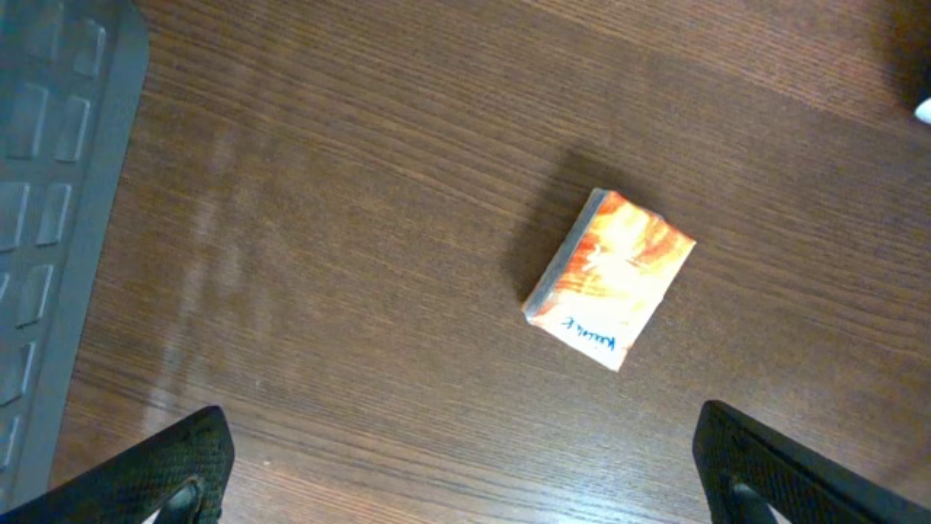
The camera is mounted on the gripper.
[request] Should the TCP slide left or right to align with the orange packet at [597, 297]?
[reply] right
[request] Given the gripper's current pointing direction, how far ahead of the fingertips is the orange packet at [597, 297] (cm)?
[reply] about 12.2 cm
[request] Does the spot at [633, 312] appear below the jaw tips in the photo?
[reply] no
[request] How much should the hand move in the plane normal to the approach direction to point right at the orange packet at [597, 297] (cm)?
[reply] right 6.2 cm, down 4.0 cm
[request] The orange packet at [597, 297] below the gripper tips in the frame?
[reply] no
